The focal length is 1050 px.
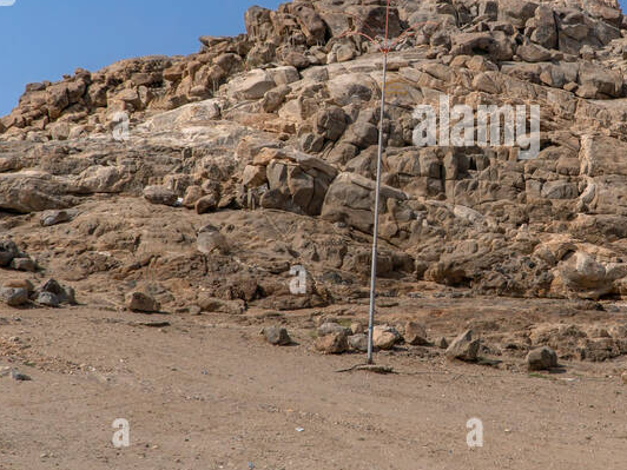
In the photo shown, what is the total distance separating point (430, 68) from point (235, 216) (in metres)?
10.5

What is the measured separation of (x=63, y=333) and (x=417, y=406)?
7.39 metres

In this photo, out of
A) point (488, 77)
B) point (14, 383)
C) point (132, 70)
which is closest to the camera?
point (14, 383)

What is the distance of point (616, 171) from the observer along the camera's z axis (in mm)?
27723

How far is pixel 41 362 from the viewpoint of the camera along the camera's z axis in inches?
753

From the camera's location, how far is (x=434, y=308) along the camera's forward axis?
946 inches

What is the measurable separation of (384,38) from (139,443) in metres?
26.3

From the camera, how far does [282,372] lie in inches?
773

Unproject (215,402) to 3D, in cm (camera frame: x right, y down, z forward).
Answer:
(-151, 262, 1716)

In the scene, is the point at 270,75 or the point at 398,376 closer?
the point at 398,376

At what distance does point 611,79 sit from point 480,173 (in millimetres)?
8398

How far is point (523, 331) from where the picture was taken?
2268cm

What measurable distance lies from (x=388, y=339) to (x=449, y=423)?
5053mm

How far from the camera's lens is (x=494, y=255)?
25725 millimetres

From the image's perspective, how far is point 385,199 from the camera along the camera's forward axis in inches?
1077

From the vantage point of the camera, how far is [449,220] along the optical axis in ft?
88.1

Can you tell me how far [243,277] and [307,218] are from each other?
2.92 m

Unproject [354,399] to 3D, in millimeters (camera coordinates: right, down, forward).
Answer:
(700, 2767, 17934)

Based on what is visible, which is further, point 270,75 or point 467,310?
point 270,75

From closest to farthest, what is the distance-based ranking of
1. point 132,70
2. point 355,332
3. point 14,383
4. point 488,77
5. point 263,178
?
point 14,383, point 355,332, point 263,178, point 488,77, point 132,70

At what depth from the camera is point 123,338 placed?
69.5 ft

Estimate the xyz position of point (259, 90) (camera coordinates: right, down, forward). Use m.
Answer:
(-1.71, -4.71, 34.61)

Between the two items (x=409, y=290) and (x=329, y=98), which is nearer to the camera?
(x=409, y=290)
